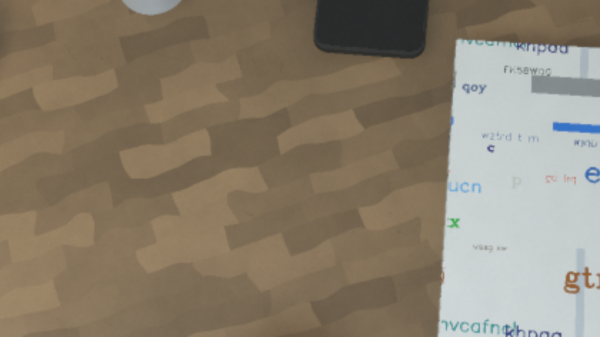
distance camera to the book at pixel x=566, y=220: 66 cm
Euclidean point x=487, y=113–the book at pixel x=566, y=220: 8 cm
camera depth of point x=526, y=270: 65 cm
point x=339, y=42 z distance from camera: 74 cm
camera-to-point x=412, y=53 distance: 73 cm
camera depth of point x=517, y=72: 69 cm
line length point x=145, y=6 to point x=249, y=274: 19 cm
